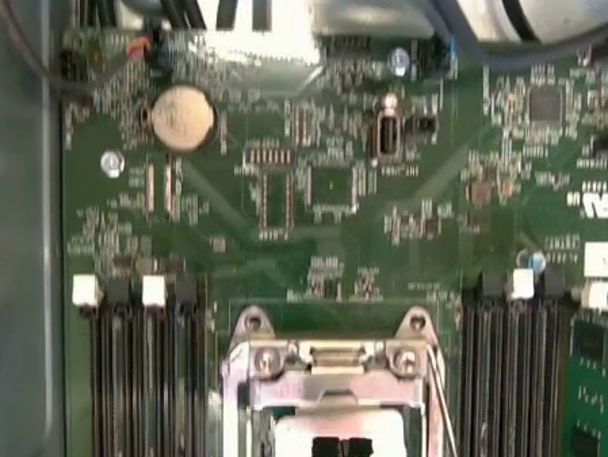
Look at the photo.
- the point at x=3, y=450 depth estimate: 0.142 m
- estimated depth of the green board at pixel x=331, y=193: 0.182 m
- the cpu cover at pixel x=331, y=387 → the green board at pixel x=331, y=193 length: 0.064 m
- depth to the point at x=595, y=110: 0.186 m
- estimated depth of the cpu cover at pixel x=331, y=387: 0.174 m
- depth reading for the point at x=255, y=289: 0.180 m
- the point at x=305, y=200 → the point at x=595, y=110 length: 0.106 m
